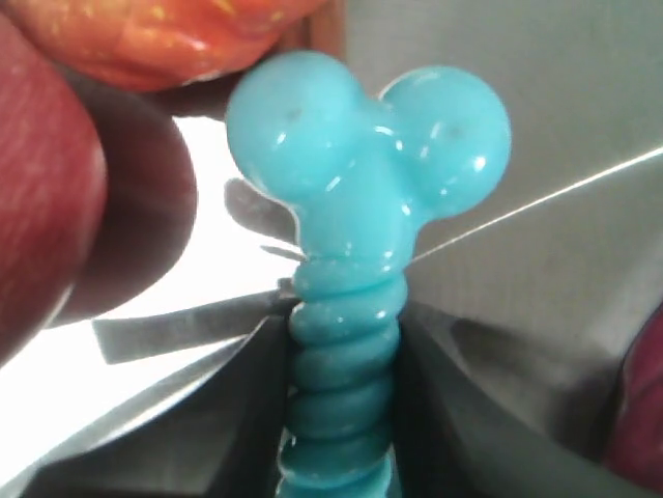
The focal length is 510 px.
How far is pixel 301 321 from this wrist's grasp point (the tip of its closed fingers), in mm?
22

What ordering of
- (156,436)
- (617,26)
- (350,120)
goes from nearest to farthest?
(156,436), (350,120), (617,26)

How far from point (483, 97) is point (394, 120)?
0.019m

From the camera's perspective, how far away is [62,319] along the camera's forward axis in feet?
0.419

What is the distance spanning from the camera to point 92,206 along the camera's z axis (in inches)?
3.61

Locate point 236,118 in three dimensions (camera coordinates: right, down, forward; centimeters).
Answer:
(-1.9, -2.2, 10.2)

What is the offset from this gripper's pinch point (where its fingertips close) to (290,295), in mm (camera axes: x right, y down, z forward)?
(-12, -17, 10)

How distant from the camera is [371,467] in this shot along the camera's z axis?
0.338 ft

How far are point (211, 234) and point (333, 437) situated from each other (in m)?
0.057

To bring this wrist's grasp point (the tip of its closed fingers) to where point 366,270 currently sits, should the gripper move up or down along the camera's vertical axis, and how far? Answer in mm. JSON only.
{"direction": "up", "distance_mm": 25}

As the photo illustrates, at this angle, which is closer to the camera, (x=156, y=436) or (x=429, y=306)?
(x=156, y=436)

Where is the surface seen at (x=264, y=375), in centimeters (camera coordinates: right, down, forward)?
(-1.2, 2.6, 8.9)

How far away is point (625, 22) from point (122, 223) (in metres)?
0.135

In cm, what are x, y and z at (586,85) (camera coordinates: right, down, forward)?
(6.4, -3.6, 12.9)

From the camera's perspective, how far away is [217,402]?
0.078 metres

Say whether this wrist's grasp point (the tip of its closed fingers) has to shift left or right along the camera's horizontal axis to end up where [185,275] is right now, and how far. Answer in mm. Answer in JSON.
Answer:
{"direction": "left", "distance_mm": 38}

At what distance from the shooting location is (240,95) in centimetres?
10.3

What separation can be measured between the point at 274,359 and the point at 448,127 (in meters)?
0.056

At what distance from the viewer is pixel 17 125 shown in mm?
74

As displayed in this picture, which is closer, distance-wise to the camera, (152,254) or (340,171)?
(340,171)

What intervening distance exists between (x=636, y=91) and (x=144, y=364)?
0.463 feet

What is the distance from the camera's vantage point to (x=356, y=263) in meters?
0.104

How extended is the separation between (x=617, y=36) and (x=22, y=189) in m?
0.135

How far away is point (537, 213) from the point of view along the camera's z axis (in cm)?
13.1

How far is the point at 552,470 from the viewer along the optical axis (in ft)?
0.205

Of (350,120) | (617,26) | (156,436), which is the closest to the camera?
(156,436)

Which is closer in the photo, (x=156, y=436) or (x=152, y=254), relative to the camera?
(x=156, y=436)
